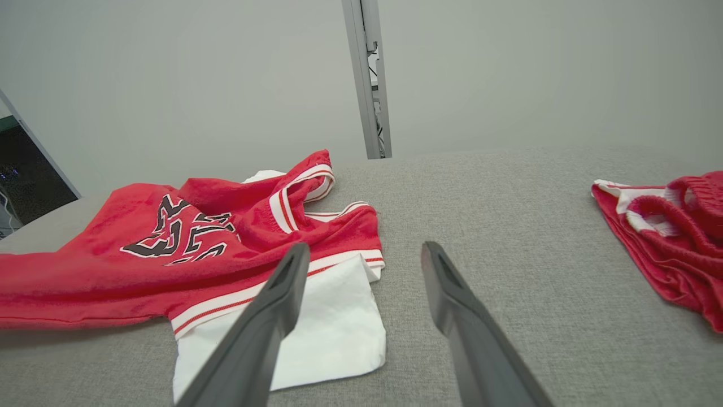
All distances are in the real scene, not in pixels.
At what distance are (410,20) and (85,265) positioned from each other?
0.652m

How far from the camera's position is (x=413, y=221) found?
263mm

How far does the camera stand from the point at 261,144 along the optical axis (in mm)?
735

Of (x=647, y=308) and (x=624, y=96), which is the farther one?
(x=624, y=96)

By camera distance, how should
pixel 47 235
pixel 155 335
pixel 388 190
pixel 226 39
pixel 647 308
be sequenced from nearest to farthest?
pixel 647 308, pixel 155 335, pixel 388 190, pixel 47 235, pixel 226 39

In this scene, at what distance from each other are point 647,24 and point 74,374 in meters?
0.968

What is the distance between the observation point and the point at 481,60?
1.913ft

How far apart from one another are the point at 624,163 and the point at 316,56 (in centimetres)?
58.4

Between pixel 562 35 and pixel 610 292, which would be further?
pixel 562 35

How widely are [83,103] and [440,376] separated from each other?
1.045m

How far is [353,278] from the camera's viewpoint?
0.607 ft

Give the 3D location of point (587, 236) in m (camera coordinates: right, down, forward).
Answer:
(0.184, 0.009, 0.221)

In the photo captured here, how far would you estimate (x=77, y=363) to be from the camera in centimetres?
19.5

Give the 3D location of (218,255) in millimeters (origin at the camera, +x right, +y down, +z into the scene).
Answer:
(-115, 25, 223)

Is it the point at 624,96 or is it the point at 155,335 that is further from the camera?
the point at 624,96

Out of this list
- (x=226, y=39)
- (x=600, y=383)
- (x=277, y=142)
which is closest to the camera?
(x=600, y=383)

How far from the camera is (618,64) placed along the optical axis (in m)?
0.551

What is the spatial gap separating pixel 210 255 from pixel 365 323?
145mm

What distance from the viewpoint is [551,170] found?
31.8cm

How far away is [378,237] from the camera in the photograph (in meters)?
0.251

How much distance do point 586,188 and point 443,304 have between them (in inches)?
11.39

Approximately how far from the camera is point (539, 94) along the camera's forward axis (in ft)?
1.988

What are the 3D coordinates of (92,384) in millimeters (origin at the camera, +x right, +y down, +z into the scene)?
(-184, 110, 181)
